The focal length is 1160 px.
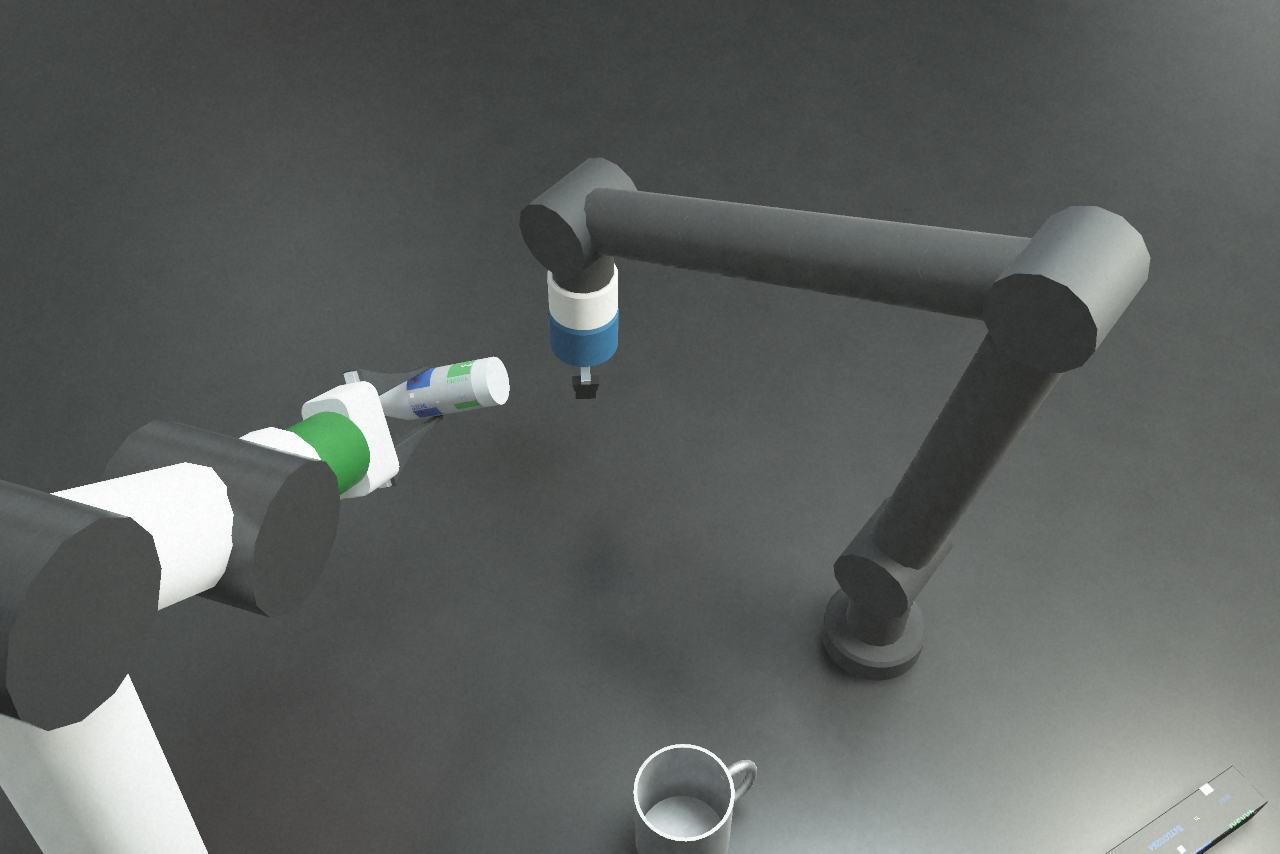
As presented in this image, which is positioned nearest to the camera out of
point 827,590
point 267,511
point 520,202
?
point 267,511

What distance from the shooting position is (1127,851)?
1054mm

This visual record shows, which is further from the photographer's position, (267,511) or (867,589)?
(867,589)

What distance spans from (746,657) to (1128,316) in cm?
74.3

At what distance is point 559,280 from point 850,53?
3.488 feet

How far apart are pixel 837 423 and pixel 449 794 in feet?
2.100

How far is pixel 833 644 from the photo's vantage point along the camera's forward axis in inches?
47.49

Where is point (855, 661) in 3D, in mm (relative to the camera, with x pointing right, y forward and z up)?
(221, 1192, -240)

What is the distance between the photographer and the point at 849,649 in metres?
1.196

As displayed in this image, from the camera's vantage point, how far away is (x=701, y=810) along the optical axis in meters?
1.120

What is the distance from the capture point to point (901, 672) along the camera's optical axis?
1206mm

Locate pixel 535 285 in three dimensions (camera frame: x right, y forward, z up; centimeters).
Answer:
(-14.5, 161.2, 19.6)

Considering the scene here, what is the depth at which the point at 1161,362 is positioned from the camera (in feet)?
4.925

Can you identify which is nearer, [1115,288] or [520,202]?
[1115,288]

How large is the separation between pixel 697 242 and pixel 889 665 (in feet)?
1.622

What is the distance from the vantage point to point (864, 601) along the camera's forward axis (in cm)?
112.8

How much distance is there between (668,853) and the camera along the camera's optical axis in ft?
3.347
